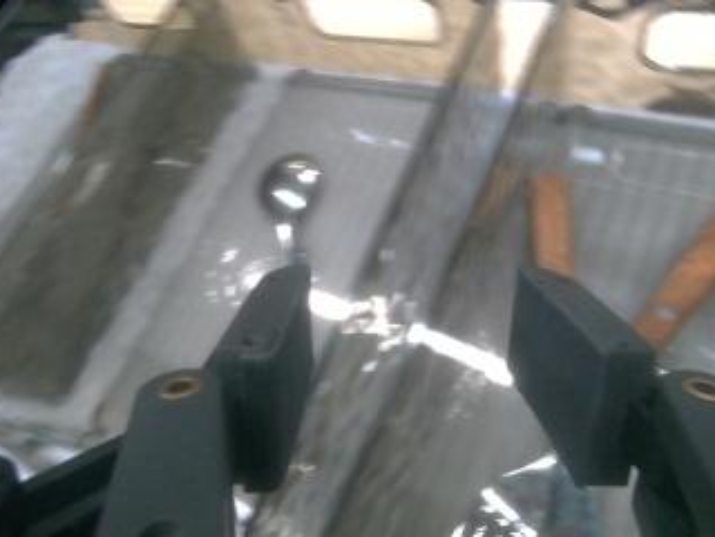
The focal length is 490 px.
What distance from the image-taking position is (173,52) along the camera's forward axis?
28.2 centimetres

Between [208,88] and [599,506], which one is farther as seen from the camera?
[208,88]

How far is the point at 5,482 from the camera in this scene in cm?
5.4

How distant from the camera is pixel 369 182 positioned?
277 millimetres

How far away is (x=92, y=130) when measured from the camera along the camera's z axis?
0.253m

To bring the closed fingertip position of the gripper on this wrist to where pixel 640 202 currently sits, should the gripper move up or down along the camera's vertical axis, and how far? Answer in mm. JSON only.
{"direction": "up", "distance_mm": 38}

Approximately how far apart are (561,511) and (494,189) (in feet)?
0.409

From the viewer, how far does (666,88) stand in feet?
0.740

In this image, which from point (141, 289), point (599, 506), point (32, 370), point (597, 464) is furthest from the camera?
point (141, 289)

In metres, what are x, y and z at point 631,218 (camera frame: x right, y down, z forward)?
(0.128, -0.023, 0.222)

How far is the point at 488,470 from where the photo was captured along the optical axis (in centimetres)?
19.6

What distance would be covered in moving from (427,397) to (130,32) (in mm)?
363

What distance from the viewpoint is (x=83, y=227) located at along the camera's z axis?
0.256 meters

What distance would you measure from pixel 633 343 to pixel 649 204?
0.610ft

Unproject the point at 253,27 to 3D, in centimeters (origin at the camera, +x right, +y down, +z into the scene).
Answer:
(-6.5, -15.2, 30.8)

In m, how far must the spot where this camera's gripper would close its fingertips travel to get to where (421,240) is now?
0.091

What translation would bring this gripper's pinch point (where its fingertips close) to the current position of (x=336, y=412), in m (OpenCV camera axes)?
(-0.018, 0.042, 0.052)

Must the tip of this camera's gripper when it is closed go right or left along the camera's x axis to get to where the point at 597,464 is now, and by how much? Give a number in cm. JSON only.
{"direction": "right", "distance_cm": 2.5}

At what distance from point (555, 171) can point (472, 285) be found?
0.300ft

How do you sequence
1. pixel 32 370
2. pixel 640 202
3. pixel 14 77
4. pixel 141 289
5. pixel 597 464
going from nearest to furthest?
pixel 597 464 < pixel 640 202 < pixel 32 370 < pixel 141 289 < pixel 14 77

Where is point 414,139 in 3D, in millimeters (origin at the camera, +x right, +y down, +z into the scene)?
(33, -74, 280)

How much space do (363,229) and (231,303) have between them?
0.083m

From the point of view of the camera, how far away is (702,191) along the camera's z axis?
0.714ft

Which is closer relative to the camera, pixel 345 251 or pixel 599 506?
pixel 599 506

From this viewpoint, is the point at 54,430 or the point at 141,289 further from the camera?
the point at 141,289

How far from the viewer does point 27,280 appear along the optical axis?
239mm

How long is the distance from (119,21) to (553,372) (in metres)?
0.417
